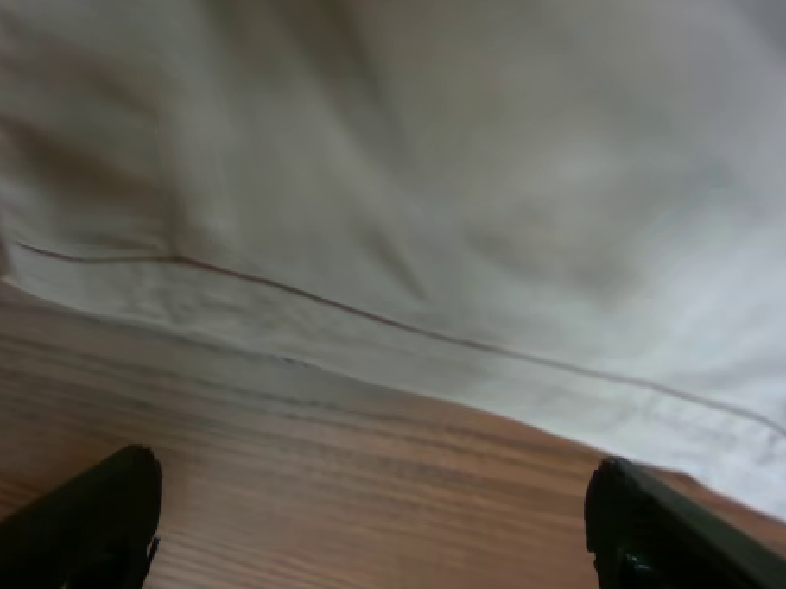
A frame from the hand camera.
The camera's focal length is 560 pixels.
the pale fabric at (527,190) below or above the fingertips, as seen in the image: above
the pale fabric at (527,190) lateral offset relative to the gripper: right by 33 millimetres
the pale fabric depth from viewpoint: 120 millimetres
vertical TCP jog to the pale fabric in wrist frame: up by 37 millimetres
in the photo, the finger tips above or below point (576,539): above
